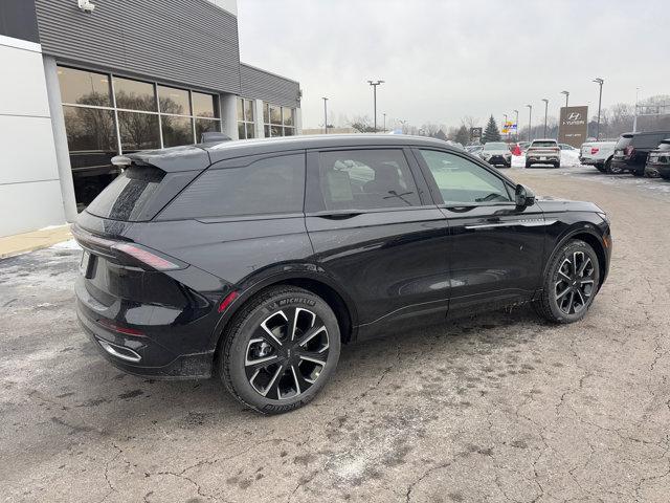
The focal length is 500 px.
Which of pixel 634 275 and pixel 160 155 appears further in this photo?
pixel 634 275

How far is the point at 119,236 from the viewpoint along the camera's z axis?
2881 millimetres

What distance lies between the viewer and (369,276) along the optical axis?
3416mm

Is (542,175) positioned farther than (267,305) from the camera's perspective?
Yes

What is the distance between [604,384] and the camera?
3.47 meters

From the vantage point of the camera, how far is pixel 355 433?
2971 millimetres

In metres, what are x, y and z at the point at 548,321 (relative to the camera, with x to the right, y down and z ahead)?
(1.93, 0.63, 4.57)

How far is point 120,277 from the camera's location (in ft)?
9.41

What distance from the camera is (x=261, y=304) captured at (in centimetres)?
302

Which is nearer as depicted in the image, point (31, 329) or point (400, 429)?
point (400, 429)

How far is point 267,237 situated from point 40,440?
1.80 metres

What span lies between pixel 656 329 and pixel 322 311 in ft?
10.2

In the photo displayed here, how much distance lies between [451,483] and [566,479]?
0.58 meters

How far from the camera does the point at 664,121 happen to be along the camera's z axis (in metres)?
77.2

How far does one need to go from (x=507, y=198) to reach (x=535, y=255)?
54 centimetres

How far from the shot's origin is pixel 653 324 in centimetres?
452

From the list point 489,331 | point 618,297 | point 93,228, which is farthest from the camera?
point 618,297

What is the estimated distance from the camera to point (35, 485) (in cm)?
258

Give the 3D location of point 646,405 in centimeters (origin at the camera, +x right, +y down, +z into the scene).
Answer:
(197, 97, 319)

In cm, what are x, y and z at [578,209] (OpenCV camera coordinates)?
(220, -38, 454)

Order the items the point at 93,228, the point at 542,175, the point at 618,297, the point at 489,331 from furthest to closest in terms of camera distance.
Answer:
the point at 542,175 → the point at 618,297 → the point at 489,331 → the point at 93,228

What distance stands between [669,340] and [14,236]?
10384 millimetres

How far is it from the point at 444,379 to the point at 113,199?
2558 mm
